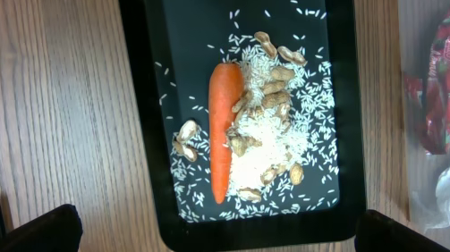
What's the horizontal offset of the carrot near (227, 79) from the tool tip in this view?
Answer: 0.8 cm right
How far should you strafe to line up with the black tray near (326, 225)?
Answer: 11.0 cm right
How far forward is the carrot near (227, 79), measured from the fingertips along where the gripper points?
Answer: 17.4 cm
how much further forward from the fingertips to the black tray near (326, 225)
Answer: 14.7 cm
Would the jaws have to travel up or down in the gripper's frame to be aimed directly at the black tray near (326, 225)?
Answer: down
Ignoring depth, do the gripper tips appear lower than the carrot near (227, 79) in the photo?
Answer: yes
